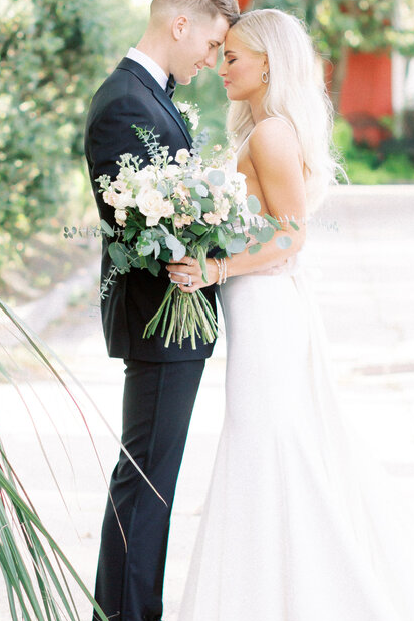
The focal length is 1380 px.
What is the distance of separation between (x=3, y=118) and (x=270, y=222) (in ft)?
28.3

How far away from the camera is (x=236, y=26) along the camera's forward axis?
183 inches

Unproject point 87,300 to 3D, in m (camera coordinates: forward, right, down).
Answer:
(14.04, -1.21, -0.10)

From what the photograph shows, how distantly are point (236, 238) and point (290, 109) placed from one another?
0.59 m

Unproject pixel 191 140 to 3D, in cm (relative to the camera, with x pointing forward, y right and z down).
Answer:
(445, -5, -55)

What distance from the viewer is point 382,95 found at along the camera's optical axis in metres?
36.6

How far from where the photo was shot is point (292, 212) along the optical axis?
4.55 m

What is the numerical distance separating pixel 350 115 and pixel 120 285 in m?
32.7

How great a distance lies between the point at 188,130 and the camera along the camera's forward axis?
4607mm

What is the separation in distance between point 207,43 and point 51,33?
8.93m

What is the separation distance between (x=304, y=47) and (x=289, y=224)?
2.07 ft

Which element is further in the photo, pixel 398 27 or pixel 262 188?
pixel 398 27

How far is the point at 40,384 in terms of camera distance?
33.0 feet

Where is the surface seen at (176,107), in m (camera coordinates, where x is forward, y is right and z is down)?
(4.65, -0.10, -0.69)

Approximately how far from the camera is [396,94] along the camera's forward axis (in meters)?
36.4

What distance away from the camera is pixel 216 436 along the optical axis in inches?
331

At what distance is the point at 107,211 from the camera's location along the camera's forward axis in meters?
4.46

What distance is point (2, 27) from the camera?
1269 cm

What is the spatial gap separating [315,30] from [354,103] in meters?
7.09
